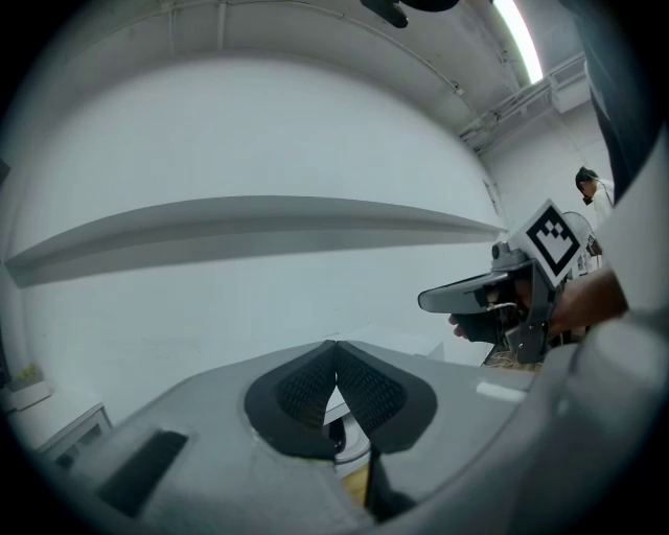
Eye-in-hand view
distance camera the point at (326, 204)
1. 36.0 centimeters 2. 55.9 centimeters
2.
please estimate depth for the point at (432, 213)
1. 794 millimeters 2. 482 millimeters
1.
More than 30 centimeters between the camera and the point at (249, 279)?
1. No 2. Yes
2.
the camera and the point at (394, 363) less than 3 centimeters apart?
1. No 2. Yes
1.
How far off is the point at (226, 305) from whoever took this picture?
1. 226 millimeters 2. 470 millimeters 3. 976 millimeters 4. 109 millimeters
2.
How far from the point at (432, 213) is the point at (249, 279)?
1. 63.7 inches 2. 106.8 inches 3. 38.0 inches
3.
